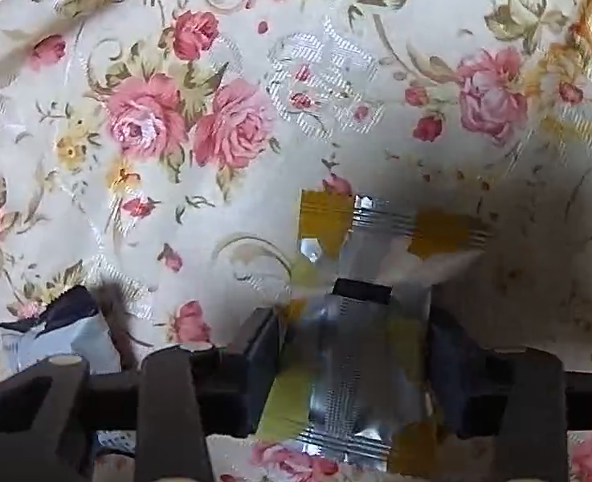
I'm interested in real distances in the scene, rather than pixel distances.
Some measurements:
If I drew a straight line from point [273, 323] to point [222, 62], how long would it be? -> 8.0 centimeters
From the camera, how far is point [273, 323]? -> 13.6 centimeters
From the camera's point of view, is point [332, 187] more than 33 centimeters away? -> no
Length of the straight line joining point [196, 337] and point [514, 475]? -> 13.0 centimeters
